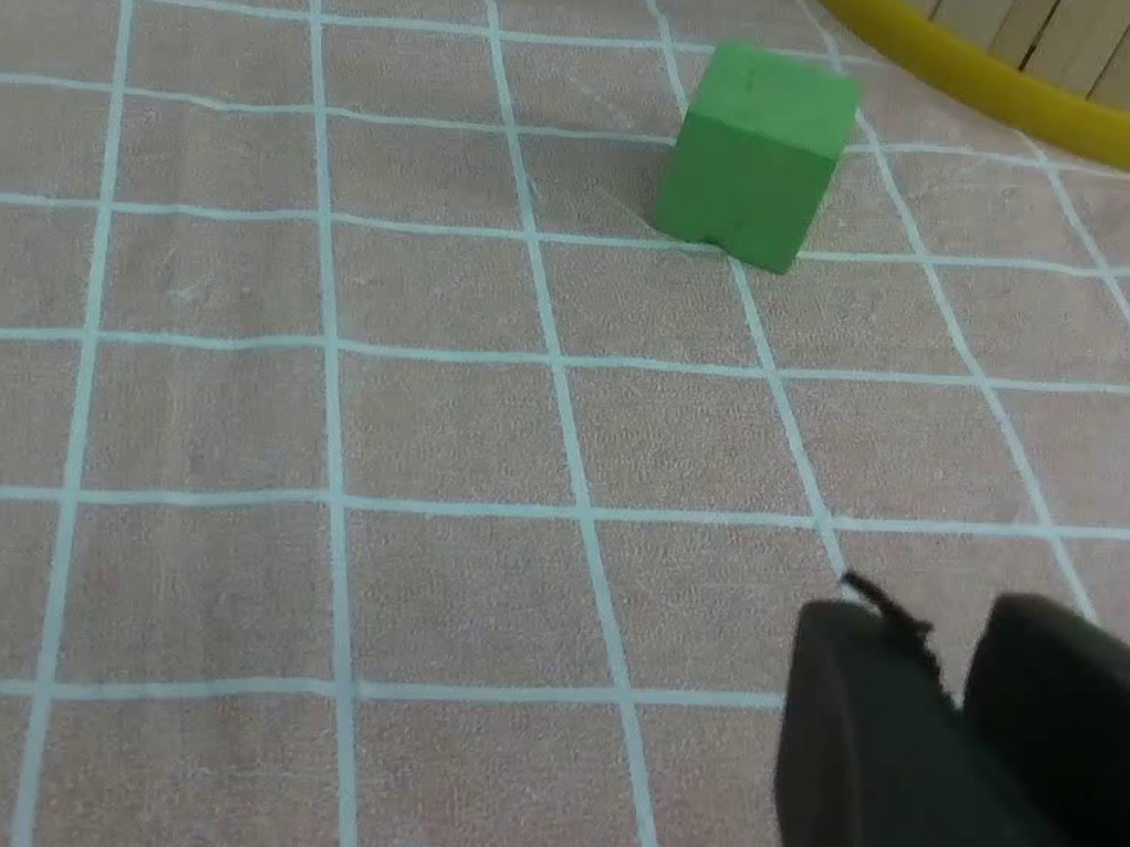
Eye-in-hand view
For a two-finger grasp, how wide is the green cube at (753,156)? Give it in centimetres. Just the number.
3.5

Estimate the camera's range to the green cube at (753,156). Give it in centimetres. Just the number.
30.9

